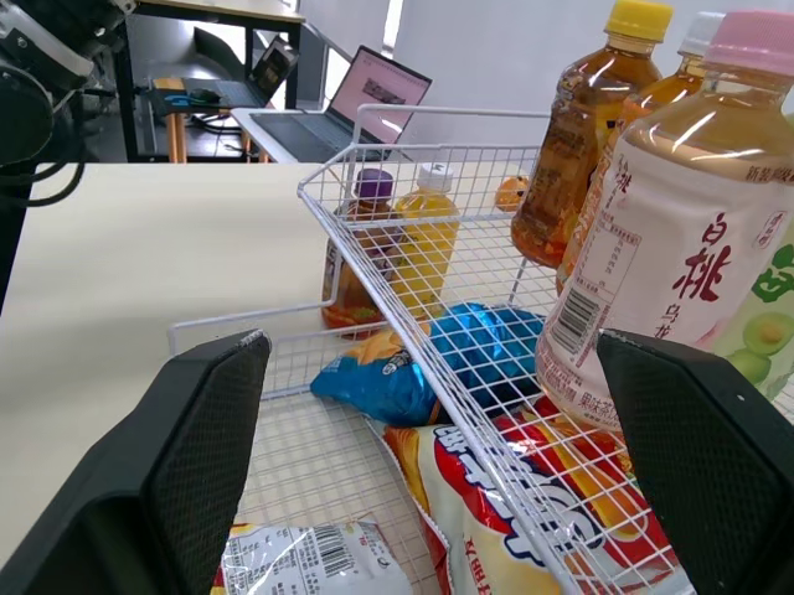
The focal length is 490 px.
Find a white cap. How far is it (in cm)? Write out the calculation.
Location: (437, 176)
Edge pixels: (420, 173), (452, 180)
Span in pixels = √((452 - 420)² + (180 - 173)²) = 33 px
Actual span ≈ 2.8 cm
Depth = focal length × actual span / span in pixels = 490 × 2.8 / 33 = 41.6 cm
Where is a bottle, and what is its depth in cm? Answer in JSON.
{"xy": [593, 86], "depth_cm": 25.8}
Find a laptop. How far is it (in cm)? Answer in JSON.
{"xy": [376, 79], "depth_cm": 120.5}
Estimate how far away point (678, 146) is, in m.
0.15
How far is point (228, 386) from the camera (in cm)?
7.9
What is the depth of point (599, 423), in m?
0.20
